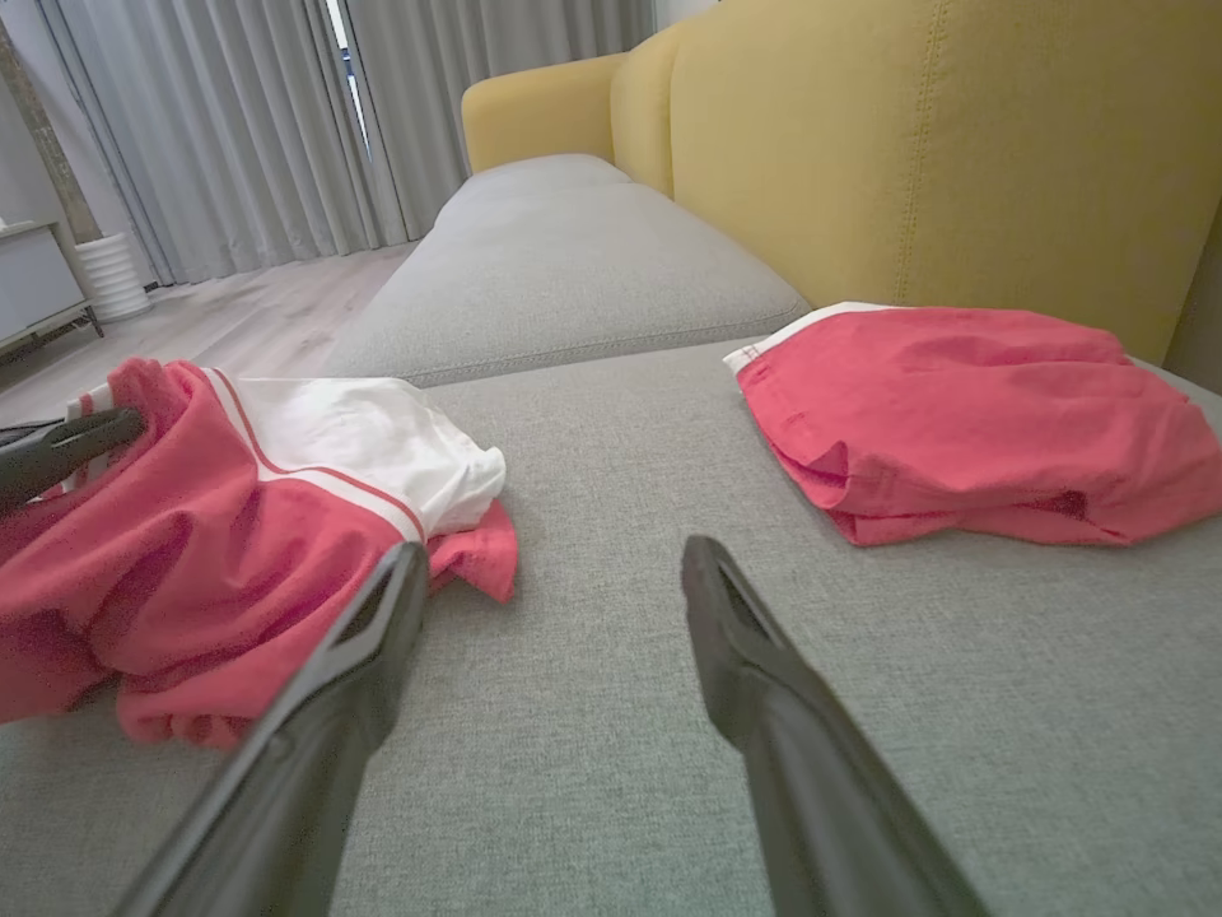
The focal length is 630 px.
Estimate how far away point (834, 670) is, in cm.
20.0
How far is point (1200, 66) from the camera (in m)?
0.448
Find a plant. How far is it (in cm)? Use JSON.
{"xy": [78, 214], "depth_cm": 285.5}
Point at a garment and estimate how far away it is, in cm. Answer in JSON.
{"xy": [168, 581], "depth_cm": 18.8}
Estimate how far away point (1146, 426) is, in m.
0.223
